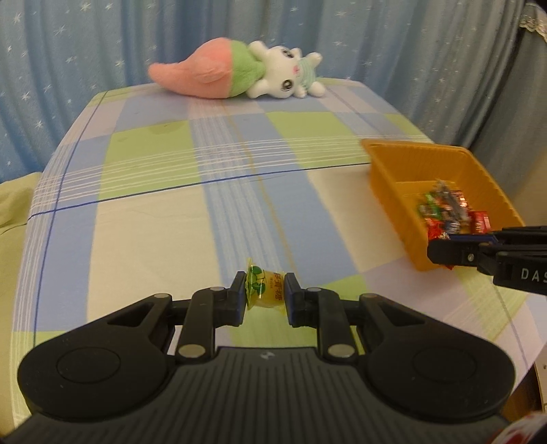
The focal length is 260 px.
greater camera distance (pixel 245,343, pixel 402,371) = pixel 245,343
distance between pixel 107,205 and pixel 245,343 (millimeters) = 244
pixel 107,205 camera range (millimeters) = 290
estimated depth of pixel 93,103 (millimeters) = 481
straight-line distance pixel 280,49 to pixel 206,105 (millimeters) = 203
